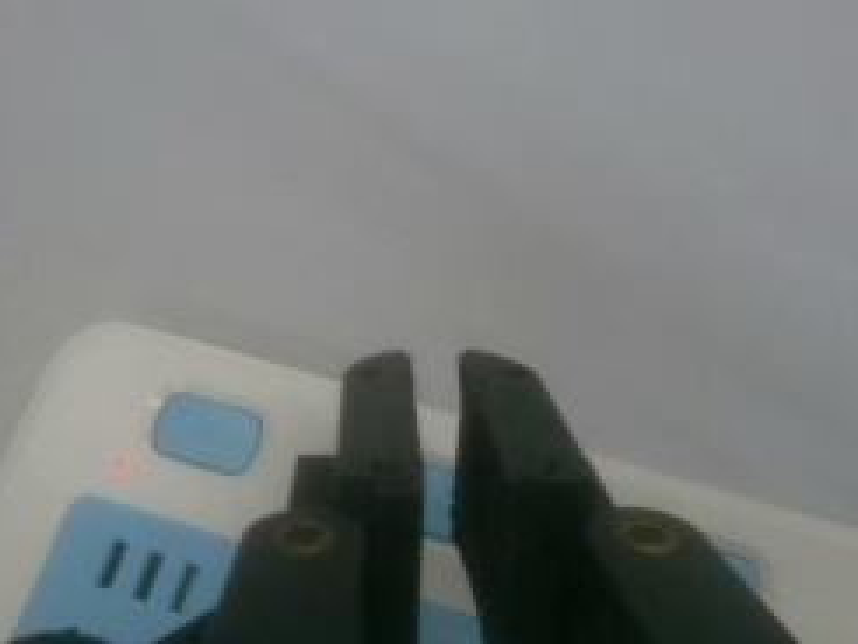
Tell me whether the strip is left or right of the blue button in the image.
Left.
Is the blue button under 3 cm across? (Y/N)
Y.
